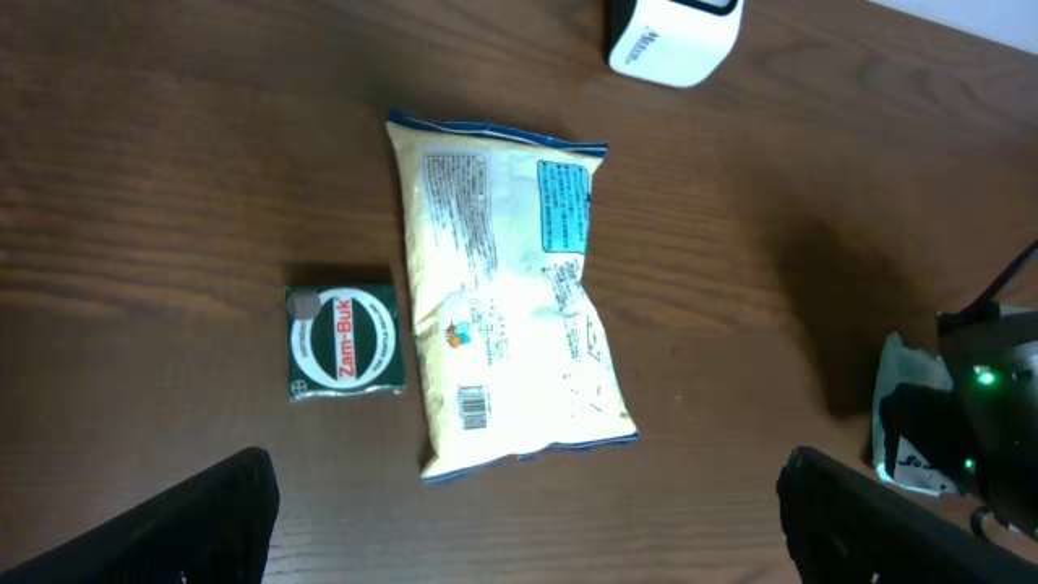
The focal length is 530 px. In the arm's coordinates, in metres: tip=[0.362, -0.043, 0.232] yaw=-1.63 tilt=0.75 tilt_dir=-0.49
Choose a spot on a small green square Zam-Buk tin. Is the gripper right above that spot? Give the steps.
Small green square Zam-Buk tin: pixel (344, 318)
Where the gripper would land: (376, 425)
Offset right in the image ≈ -0.024 m
Offset up in the image ≈ 0.060 m
Image right, in the arm's axes = (cos(yaw), sin(yaw)) = (cos(-1.63), sin(-1.63)) = (-0.059, -0.998)
Image up, in the arm's axes = (-sin(yaw), cos(yaw)) = (0.998, -0.059)
Move = offset right × image right + offset up × image up = -0.024 × (-0.059, -0.998) + 0.060 × (0.998, -0.059) = (0.061, 0.020) m
Target = tip + move = (0.362, -0.043) + (0.061, 0.020) = (0.423, -0.023) m
Distance to move = √(0.061² + 0.020²) = 0.064 m
Lined up (within 0.02 m)? 0.064 ≥ 0.02, so no
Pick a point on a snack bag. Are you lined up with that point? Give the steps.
Snack bag: pixel (524, 398)
Where the gripper would land: (376, 425)
Offset right in the image ≈ 0.078 m
Offset up in the image ≈ 0.018 m
Image right, in the arm's axes = (cos(yaw), sin(yaw)) = (cos(-1.63), sin(-1.63)) = (-0.059, -0.998)
Image up, in the arm's axes = (-sin(yaw), cos(yaw)) = (0.998, -0.059)
Move = offset right × image right + offset up × image up = 0.078 × (-0.059, -0.998) + 0.018 × (0.998, -0.059) = (0.013, -0.079) m
Target = tip + move = (0.362, -0.043) + (0.013, -0.079) = (0.375, -0.122) m
Distance to move = √(0.013² + (-0.079)²) = 0.080 m
Lined up (within 0.02 m)? 0.080 ≥ 0.02, so no
